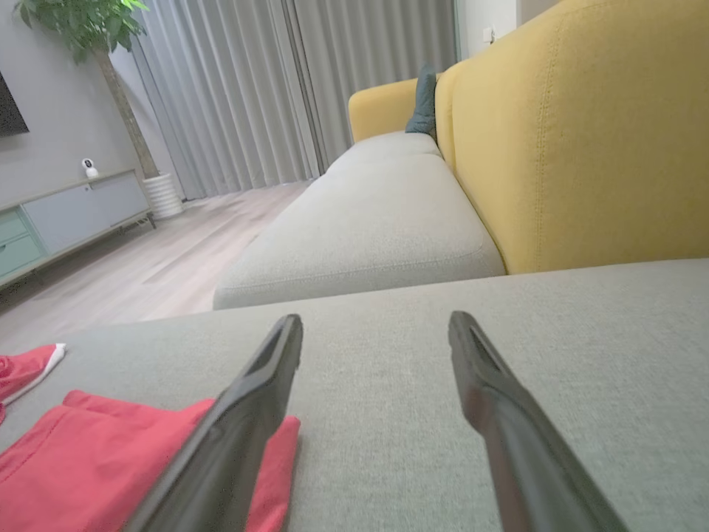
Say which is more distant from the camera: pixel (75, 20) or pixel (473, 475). pixel (75, 20)
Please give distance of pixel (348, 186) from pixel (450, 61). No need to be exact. 2.83 meters
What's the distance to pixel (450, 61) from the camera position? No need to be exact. 3.36 meters
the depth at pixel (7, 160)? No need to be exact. 2.38 meters
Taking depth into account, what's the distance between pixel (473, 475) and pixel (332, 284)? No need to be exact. 0.47 meters
